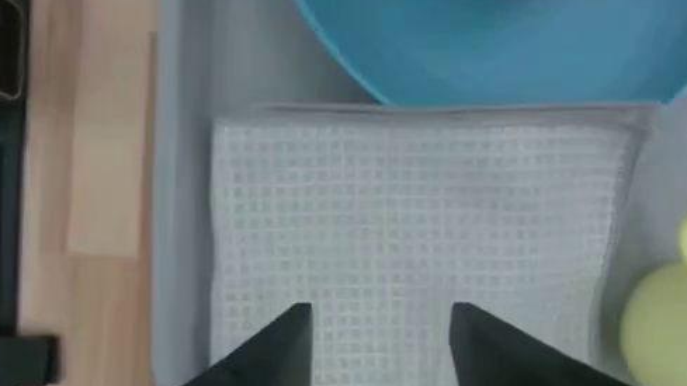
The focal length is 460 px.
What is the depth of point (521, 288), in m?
0.234
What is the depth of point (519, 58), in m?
0.245
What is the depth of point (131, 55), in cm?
22.0
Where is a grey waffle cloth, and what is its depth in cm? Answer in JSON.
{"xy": [422, 253], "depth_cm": 23.2}
